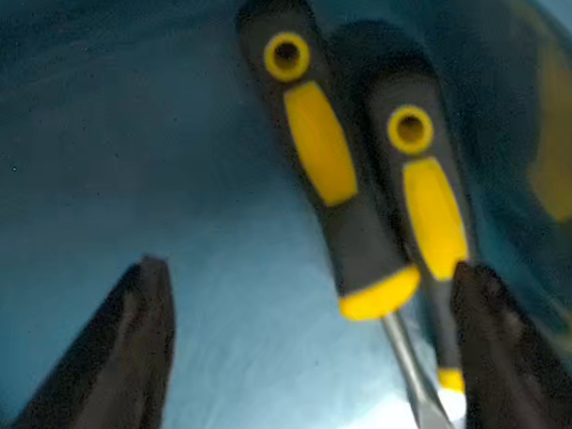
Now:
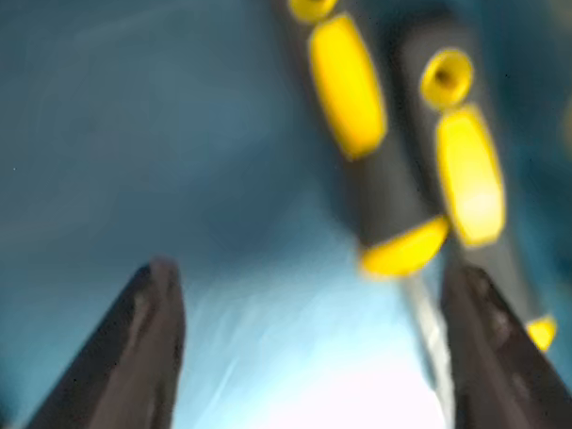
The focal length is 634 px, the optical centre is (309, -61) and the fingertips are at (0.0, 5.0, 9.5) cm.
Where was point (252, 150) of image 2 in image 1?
[236, 200]
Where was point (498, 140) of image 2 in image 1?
[461, 186]
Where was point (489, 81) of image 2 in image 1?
[450, 130]
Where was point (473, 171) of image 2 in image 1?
[438, 217]
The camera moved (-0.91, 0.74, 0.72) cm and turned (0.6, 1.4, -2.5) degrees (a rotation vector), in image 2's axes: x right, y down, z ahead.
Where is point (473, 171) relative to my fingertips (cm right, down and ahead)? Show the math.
Match in image 1: (438, 217)
Lens distortion: small
Without the rotation = (438, 217) rotated by (-0.6, -1.4, 2.5) degrees = (410, 229)
Shift in x = 410 - 473 = -63 px
Pixels from centre = 410 - 309 = 101 px
Depth = (focal length * move right - pixels from centre * move ahead) / shift = (634 * (-0.91) - 101 * 0.72) / (-63) = (-576.94 - 72.72) / (-63) = -649.66 / (-63) = 10.3 cm
Right of the camera ~ 2.7 cm
Down from the camera ~ 3.5 cm
Offset = (right, down, depth) - fingertips = (2.7, 3.5, 10.3) - (0.0, 5.0, 9.5) = (2.7, -1.5, 0.8) cm
If I closed now, would that point be between the fingertips? maybe
